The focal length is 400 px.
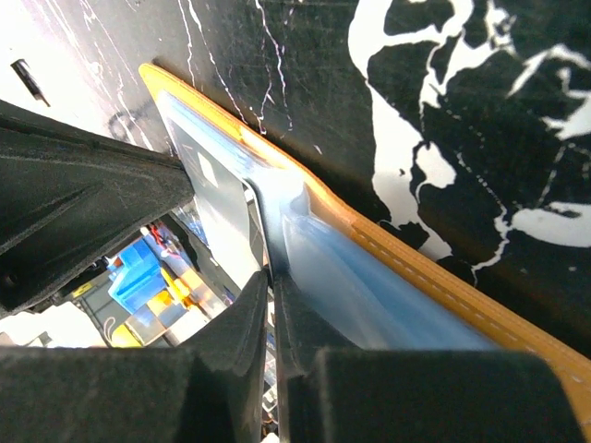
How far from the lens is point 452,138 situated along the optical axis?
0.204 ft

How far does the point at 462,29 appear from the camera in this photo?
0.165ft

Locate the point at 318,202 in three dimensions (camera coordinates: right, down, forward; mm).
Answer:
(5, -5, 101)

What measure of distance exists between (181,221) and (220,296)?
0.395 feet

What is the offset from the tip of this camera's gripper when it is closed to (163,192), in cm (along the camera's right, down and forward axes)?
(-4.2, -3.2, 0.5)

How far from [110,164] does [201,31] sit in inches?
2.45

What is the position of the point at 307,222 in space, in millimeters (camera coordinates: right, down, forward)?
(3, 0, 105)

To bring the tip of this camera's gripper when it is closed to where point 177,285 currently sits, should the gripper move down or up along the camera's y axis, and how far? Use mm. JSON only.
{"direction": "down", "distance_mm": 97}

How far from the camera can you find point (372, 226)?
0.296 ft

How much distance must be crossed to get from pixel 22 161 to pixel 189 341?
0.088 meters

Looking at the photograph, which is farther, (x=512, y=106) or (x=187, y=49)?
(x=187, y=49)

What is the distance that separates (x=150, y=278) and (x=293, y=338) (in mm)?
779

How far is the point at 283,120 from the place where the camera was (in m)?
0.096

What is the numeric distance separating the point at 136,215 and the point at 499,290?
126 mm

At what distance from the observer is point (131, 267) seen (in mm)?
777

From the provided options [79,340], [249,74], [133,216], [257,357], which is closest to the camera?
[257,357]

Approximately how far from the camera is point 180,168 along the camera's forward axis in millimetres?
162

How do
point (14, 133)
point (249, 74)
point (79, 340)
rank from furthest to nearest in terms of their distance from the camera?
point (79, 340), point (14, 133), point (249, 74)

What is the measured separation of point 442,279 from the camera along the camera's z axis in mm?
80

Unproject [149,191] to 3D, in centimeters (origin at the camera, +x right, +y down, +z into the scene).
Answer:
(-5.6, -1.1, 14.9)

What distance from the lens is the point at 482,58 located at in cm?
5.1

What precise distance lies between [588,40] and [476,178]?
0.082 ft

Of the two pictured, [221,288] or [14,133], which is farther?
[221,288]

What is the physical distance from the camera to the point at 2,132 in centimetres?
11.6

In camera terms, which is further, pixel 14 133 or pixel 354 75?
pixel 14 133

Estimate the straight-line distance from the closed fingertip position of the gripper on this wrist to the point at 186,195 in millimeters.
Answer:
48

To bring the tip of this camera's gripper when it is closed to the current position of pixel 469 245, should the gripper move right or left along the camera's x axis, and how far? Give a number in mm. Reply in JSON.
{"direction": "right", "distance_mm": 41}
